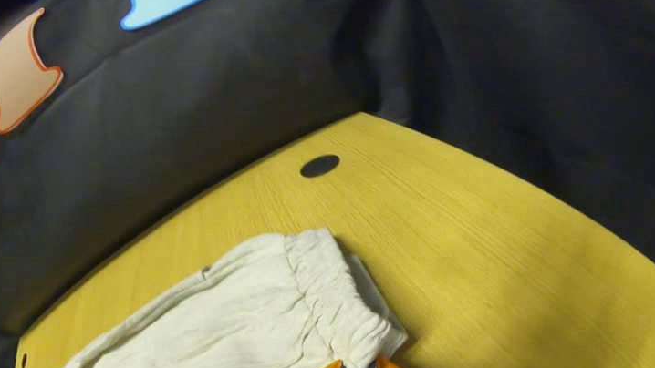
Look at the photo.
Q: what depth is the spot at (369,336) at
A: 5.0 inches, roughly.
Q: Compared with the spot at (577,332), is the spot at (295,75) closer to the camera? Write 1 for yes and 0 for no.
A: 0
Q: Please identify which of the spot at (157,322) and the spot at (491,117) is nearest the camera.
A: It looks like the spot at (157,322) is nearer.
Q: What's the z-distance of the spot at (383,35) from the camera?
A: 19.6 inches.
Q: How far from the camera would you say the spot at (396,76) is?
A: That's 20.9 inches.
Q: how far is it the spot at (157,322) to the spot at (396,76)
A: 22.8 inches
